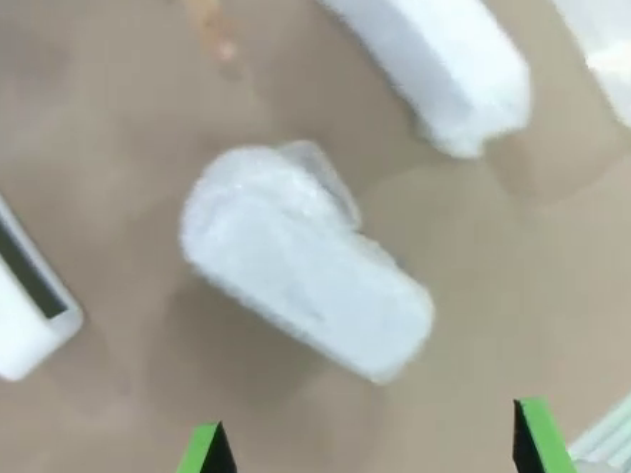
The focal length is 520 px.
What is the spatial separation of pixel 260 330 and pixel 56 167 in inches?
7.28

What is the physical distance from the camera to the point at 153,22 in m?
0.340

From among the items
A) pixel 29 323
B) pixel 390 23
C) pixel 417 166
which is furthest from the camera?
pixel 417 166

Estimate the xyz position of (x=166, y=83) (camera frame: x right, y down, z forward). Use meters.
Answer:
(-0.104, -0.107, 0.342)

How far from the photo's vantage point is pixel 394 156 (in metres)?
0.364

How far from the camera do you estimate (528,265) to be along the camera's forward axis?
14.94 inches

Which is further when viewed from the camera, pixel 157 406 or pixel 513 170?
pixel 513 170

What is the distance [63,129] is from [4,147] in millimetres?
49

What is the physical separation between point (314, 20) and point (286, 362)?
244mm

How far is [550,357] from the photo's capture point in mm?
384

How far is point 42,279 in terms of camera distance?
12.00 inches

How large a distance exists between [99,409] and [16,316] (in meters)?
0.109

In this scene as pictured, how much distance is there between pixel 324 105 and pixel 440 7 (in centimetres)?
10.7

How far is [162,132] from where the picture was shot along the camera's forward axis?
0.342 meters

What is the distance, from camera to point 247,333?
1.155ft

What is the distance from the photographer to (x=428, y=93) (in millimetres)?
322

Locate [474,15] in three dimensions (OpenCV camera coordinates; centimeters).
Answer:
(9.5, -13.9, 29.1)

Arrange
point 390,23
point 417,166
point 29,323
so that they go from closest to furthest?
1. point 29,323
2. point 390,23
3. point 417,166

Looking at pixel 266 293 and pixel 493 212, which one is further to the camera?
pixel 493 212

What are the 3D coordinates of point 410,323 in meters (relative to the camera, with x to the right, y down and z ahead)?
(0.053, 0.049, 0.284)

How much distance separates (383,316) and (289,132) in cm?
14.8

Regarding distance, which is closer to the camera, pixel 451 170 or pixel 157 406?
pixel 157 406

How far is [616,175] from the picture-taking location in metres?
0.390
